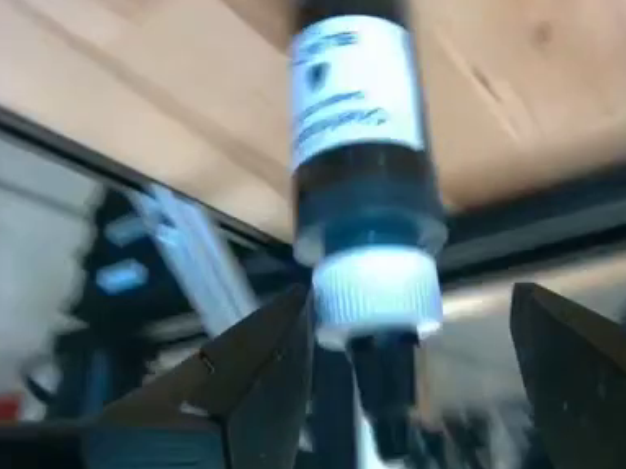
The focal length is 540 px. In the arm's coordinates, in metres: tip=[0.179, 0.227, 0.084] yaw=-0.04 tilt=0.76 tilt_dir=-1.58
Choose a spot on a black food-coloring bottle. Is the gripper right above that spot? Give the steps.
Black food-coloring bottle: at (371, 229)
Where the gripper would land: (426, 299)
Offset right in the image ≈ -0.011 m
Offset up in the image ≈ 0.009 m
Image right, in the arm's axes = (cos(yaw), sin(yaw)) = (cos(-0.04), sin(-0.04)) = (0.999, -0.040)
Image up, in the arm's axes = (-sin(yaw), cos(yaw)) = (0.040, 0.999)
Move = offset right * image right + offset up * image up = -0.011 * (0.999, -0.040) + 0.009 * (0.040, 0.999) = (-0.011, 0.009) m
Goal = tip + move = (0.179, 0.227) + (-0.011, 0.009) = (0.168, 0.236) m
Distance to move = sqrt((-0.011)^2 + 0.009^2) = 0.014 m
Lined up (within 0.02 m)? 0.014 < 0.02, so yes
